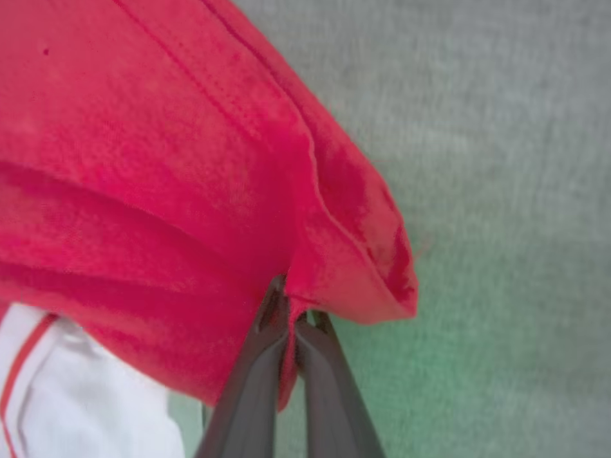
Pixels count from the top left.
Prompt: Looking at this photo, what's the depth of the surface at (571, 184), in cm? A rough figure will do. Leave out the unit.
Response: 9

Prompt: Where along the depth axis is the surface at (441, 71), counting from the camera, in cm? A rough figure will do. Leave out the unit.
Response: 9

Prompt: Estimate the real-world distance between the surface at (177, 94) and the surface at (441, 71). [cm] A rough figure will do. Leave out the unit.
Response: 8

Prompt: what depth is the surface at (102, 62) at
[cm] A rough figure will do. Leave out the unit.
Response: 9

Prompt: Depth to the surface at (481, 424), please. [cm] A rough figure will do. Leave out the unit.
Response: 10

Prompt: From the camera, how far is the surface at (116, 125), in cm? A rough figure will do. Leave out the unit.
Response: 9

